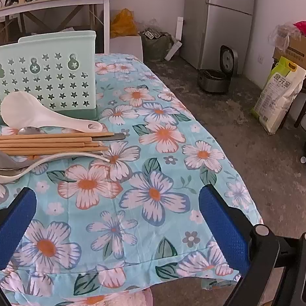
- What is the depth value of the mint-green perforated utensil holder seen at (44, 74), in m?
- Maybe 0.254 meters.
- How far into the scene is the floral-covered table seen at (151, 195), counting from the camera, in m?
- 0.229 meters or so.
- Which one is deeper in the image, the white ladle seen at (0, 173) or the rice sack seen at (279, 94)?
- The rice sack is further.
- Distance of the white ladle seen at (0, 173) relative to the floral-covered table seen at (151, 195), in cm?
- I'd say 18.5 centimeters.
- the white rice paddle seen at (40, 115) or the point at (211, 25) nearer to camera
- The white rice paddle seen at (40, 115), by the look of it.
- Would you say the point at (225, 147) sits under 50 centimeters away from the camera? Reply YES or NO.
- NO
